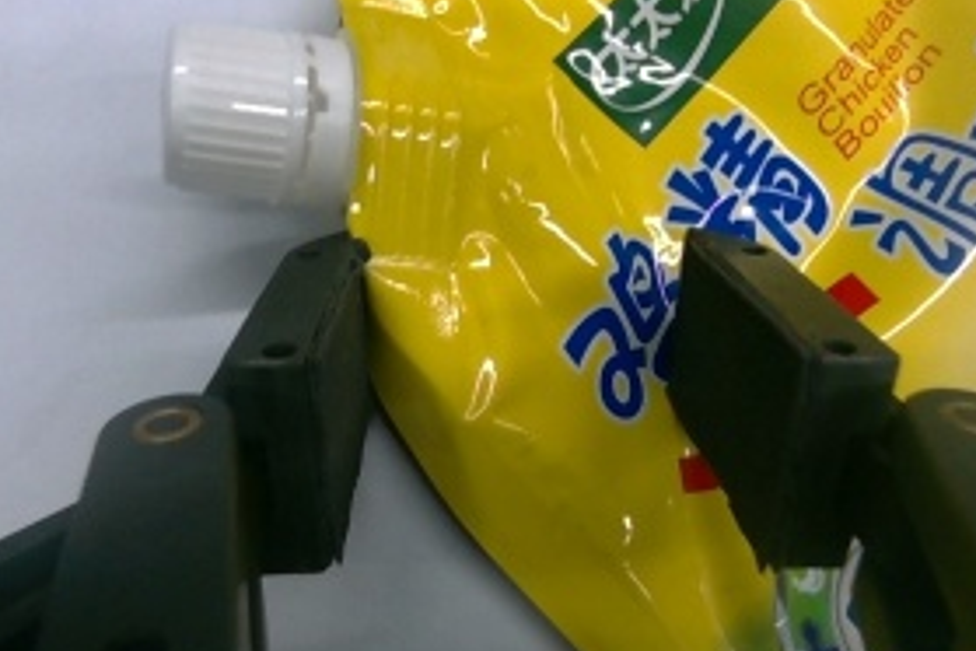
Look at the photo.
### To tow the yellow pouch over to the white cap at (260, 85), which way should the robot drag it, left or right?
Left

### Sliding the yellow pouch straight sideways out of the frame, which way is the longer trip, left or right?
Left

